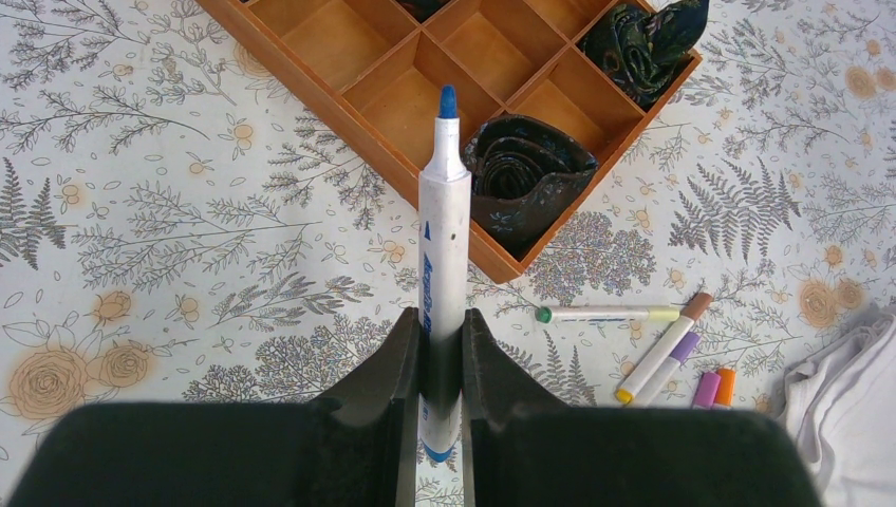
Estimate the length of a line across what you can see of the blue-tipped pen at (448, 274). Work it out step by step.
Actual size ≈ 1.2 cm
Edges: (418, 274), (466, 274)
Size in pixels = 466 - 418 = 48 px
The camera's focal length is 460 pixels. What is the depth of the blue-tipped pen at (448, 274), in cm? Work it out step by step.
Distance = focal length · actual size / size in pixels = 460 · 1.2 / 48 = 11.5 cm
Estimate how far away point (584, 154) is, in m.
0.314
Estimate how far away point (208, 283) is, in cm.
31.0
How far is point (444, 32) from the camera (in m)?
0.367
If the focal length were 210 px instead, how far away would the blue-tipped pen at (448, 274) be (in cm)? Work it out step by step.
Distance = focal length · actual size / size in pixels = 210 · 1.2 / 48 = 5.2 cm
